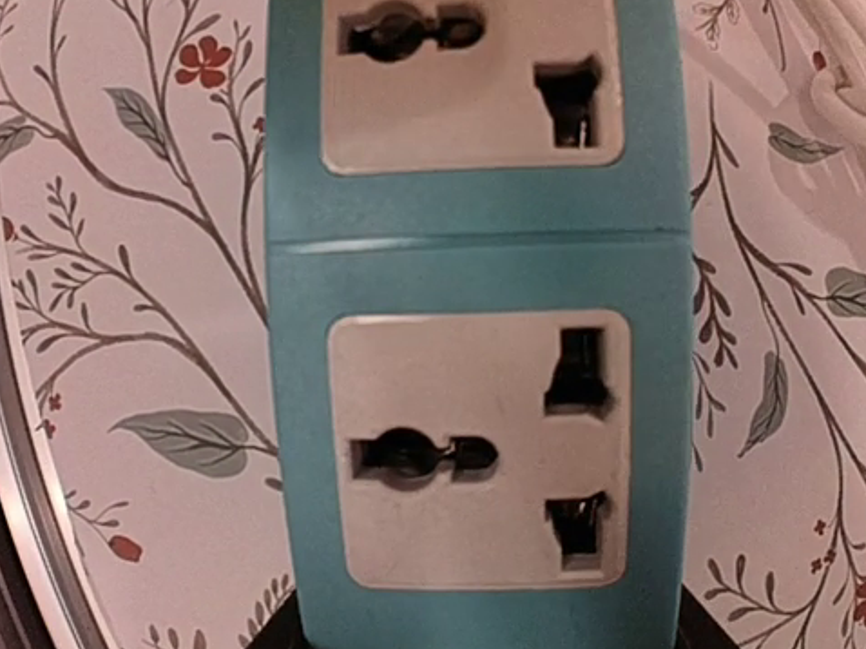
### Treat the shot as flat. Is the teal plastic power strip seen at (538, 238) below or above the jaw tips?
above

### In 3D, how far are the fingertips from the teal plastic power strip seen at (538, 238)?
~64 millimetres

